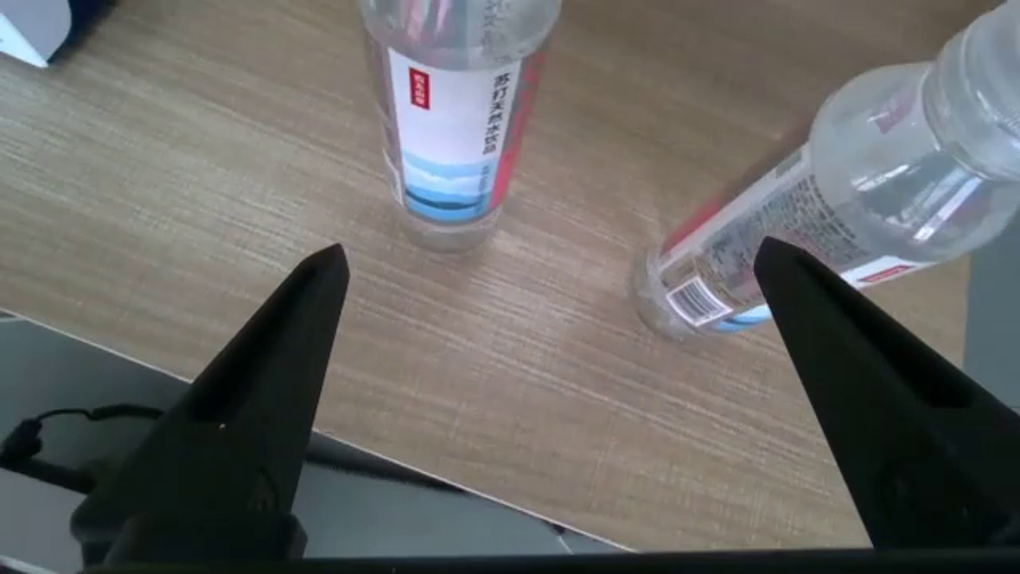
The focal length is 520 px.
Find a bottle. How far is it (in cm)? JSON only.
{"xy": [883, 188], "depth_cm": 13.6}
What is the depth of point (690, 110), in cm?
33.8
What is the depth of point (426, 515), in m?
0.896
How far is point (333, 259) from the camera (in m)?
0.111
